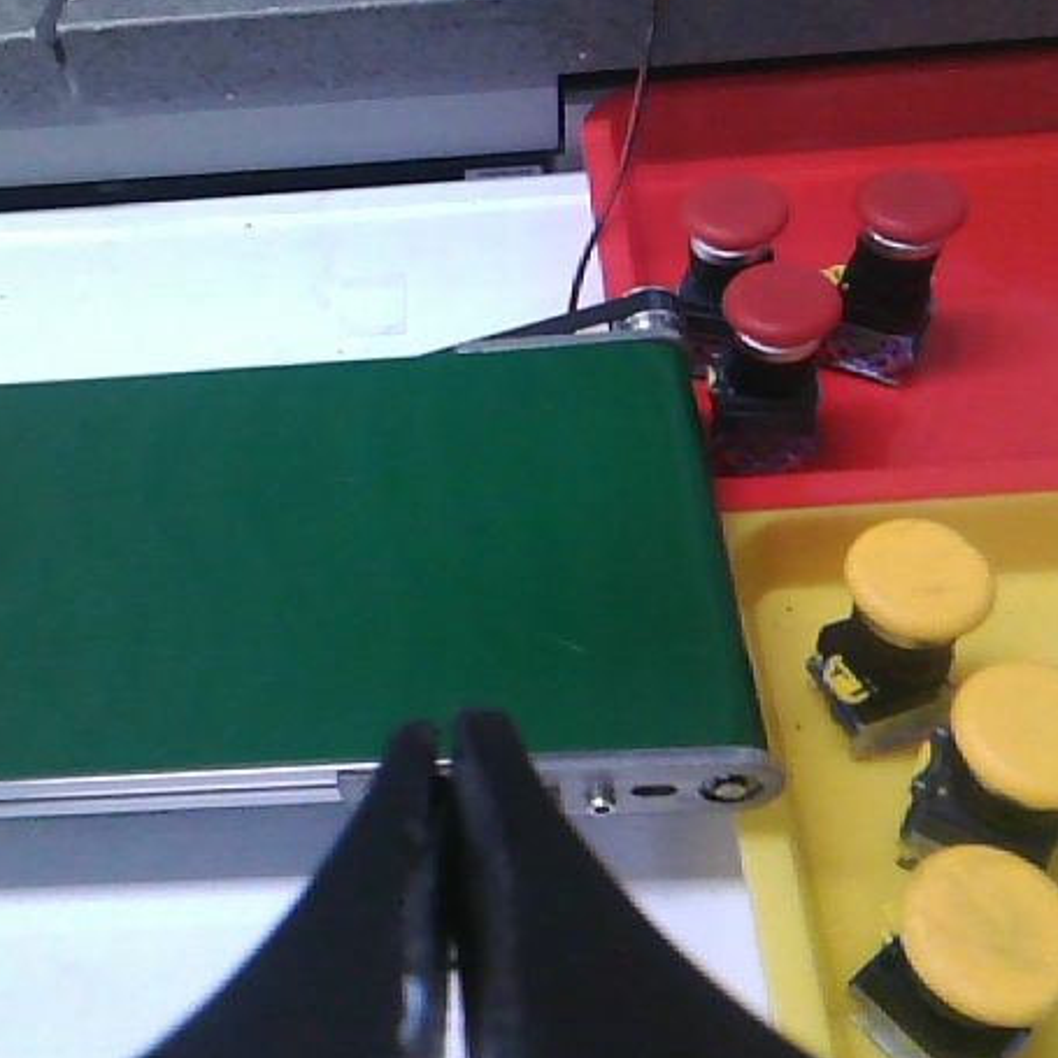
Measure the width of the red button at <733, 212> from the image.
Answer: 3.5 cm.
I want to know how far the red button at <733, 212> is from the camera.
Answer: 40.8 cm.
